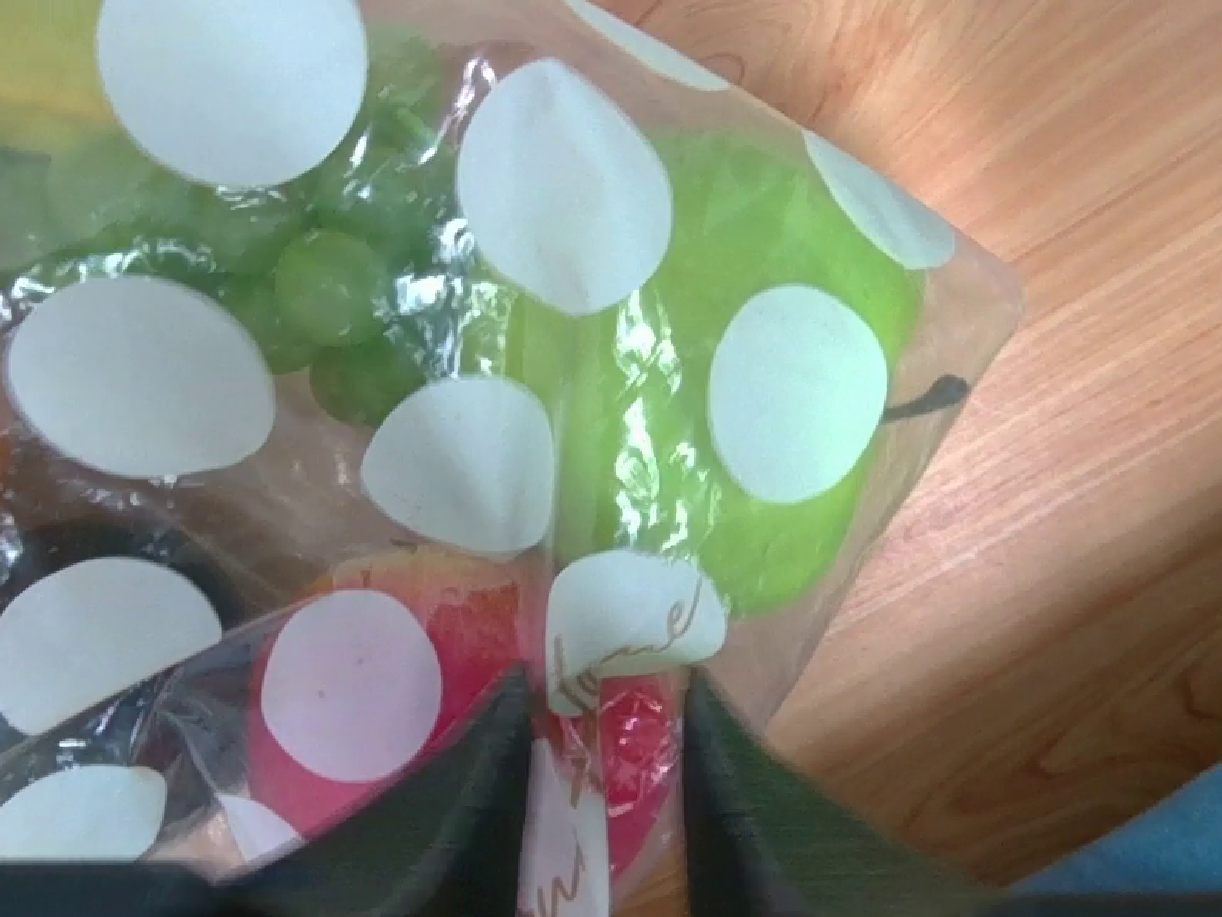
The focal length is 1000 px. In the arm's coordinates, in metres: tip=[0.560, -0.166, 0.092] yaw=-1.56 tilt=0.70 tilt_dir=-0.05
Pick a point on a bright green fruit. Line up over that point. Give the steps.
Bright green fruit: at (673, 274)
Going straight down, the gripper lands at: (607, 692)
Offset right in the image ≈ 0.009 m
Offset up in the image ≈ 0.059 m
Image right, in the arm's axes = (cos(yaw), sin(yaw)) = (cos(-1.56), sin(-1.56)) = (0.011, -1.000)
Image up, in the arm's axes = (-sin(yaw), cos(yaw)) = (1.000, 0.011)
Move = offset right · image right + offset up · image up = 0.009 · (0.011, -1.000) + 0.059 · (1.000, 0.011) = (0.059, -0.008) m
Goal = tip + move = (0.560, -0.166) + (0.059, -0.008) = (0.619, -0.174) m
Distance to move = √(0.059² + (-0.008)²) = 0.060 m
Lined up to begin with (within 0.02 m)? 0.060 ≥ 0.02, so no
